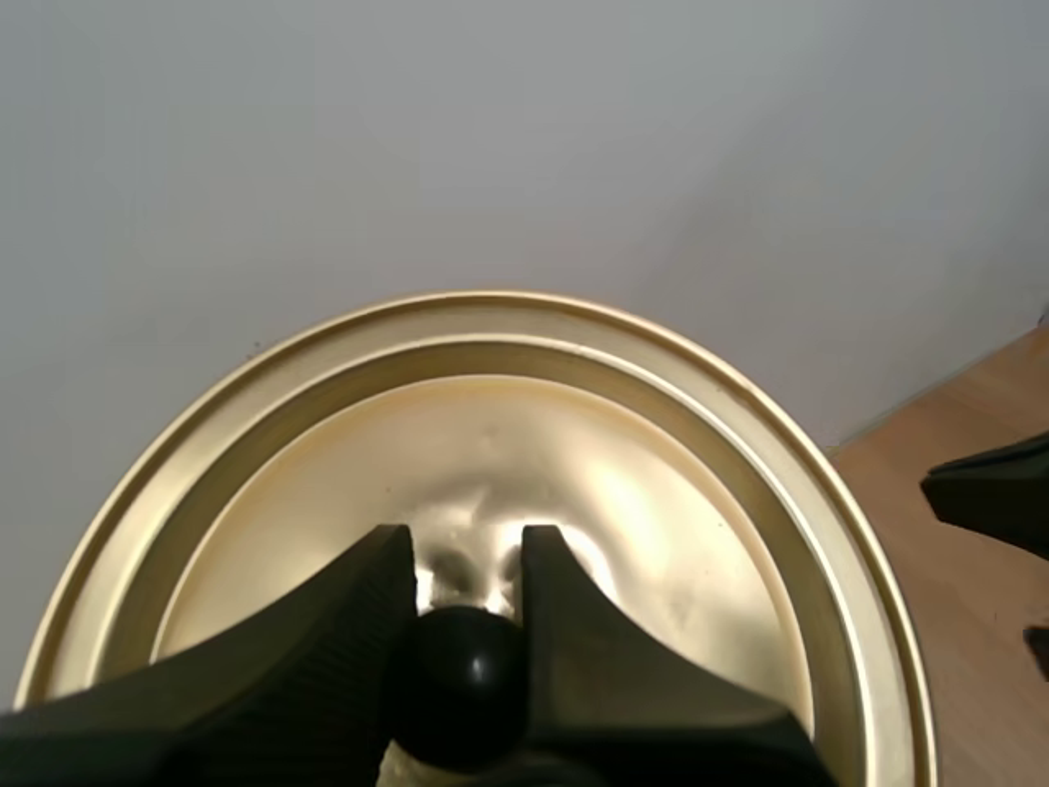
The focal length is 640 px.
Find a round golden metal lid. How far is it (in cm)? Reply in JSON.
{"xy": [467, 417], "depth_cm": 14.9}
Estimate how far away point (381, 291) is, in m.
0.26
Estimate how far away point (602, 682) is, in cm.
6.3
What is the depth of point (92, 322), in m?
0.21
